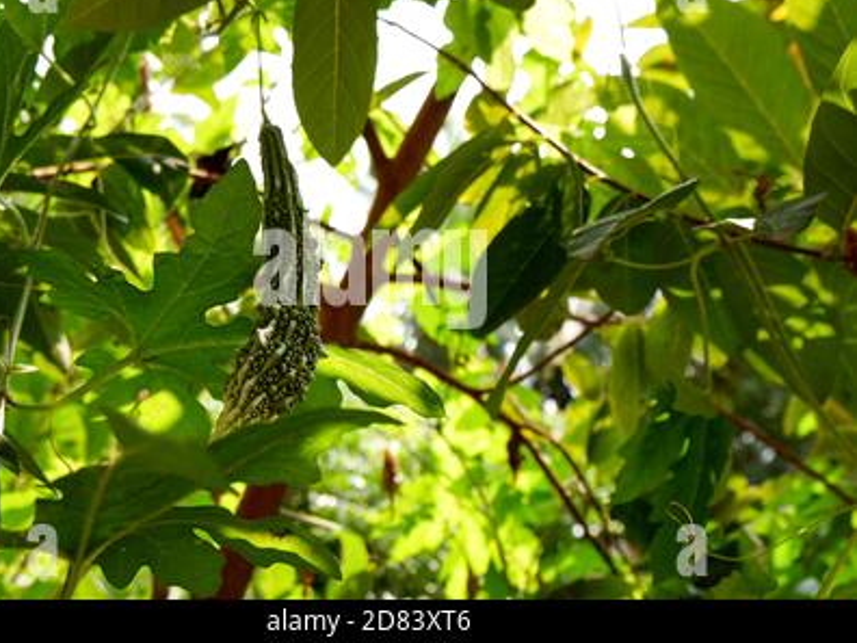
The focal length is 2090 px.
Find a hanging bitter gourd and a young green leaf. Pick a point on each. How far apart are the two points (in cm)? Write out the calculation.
Hanging bitter gourd: at (280, 310), depth ≈ 105.6 cm
Young green leaf: at (520, 265), depth ≈ 136.9 cm
Gap in the image plane ≈ 14.7 cm
Depth gap = 136.9 - 105.6 = 31.3 cm
Distance = sqrt(gap in the image plane^2 + depth gap^2) = sqrt(14.7^2 + 31.3^2) = 34.6 cm
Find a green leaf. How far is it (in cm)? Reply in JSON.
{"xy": [200, 550], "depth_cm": 108.1}
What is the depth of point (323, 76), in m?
1.179
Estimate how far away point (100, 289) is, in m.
1.126
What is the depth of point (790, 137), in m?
1.415
